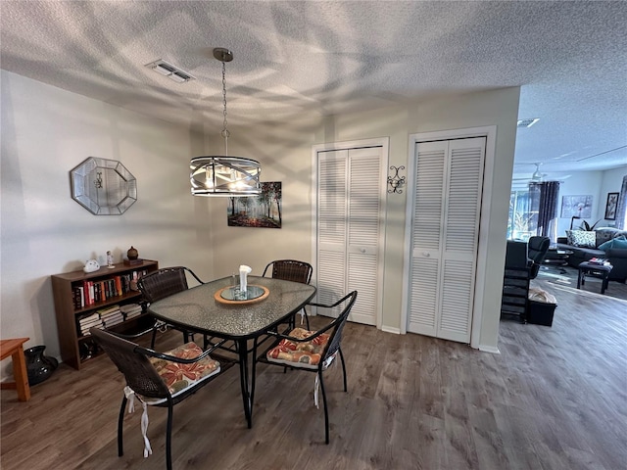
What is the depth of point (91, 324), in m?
2.41
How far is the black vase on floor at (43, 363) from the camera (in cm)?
218.4
